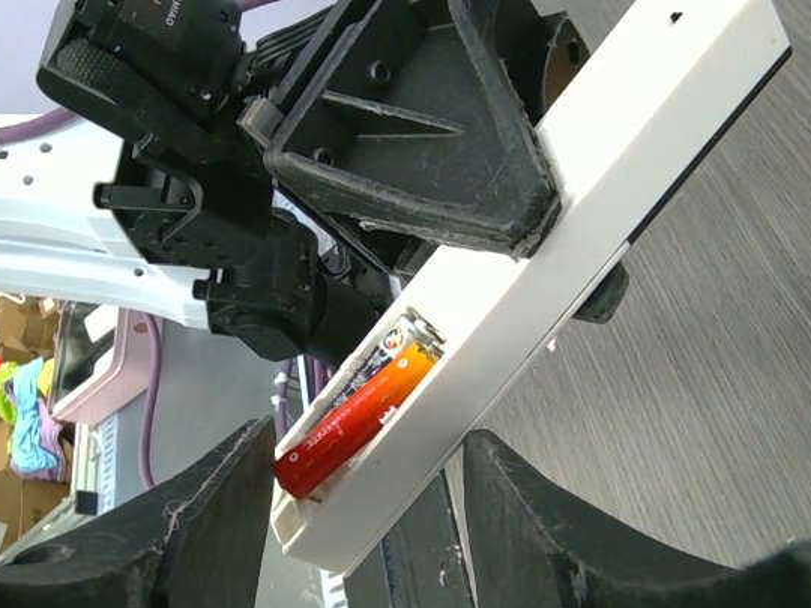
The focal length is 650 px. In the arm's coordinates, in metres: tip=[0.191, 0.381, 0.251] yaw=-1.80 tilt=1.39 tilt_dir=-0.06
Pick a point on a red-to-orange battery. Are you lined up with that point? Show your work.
Red-to-orange battery: at (347, 428)
Spot straight below the gripper: (710, 555)
Offset right in the image ≈ 0.003 m
Offset up in the image ≈ -0.001 m
Image right, in the arm's axes = (cos(yaw), sin(yaw)) = (cos(-1.80), sin(-1.80)) = (-0.227, -0.974)
Image up, in the arm's axes = (-sin(yaw), cos(yaw)) = (0.974, -0.227)
Move = offset right × image right + offset up × image up = 0.003 × (-0.227, -0.974) + (-0.001) × (0.974, -0.227) = (-0.002, -0.003) m
New position = tip + move = (0.191, 0.381) + (-0.002, -0.003) = (0.189, 0.378) m
Length of the move = √((-0.002)² + (-0.003)²) = 0.004 m
Lined up (within 0.02 m)? 0.004 < 0.02, so yes
